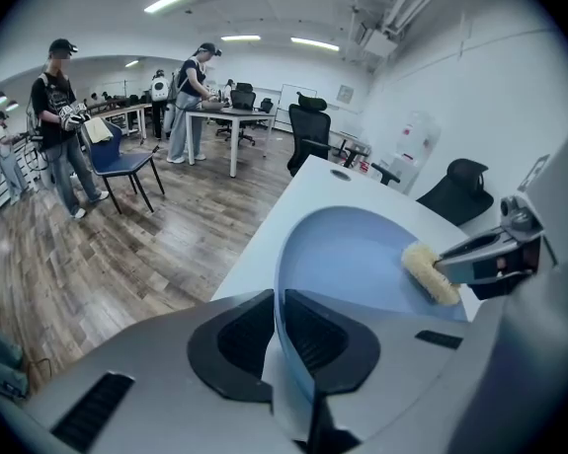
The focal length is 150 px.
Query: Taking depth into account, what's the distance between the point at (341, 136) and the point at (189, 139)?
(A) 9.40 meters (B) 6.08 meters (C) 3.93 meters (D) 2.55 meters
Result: D
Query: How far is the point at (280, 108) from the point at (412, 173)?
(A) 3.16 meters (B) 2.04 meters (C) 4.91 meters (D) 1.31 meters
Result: C
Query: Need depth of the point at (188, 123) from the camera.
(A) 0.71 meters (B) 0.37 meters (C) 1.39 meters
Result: C
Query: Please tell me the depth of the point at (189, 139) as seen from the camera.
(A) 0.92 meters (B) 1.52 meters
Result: B
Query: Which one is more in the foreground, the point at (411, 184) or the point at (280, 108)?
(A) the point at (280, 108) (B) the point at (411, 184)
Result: B
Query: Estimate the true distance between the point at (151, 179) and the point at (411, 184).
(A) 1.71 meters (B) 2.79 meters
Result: B
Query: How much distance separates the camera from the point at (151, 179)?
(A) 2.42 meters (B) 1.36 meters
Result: B
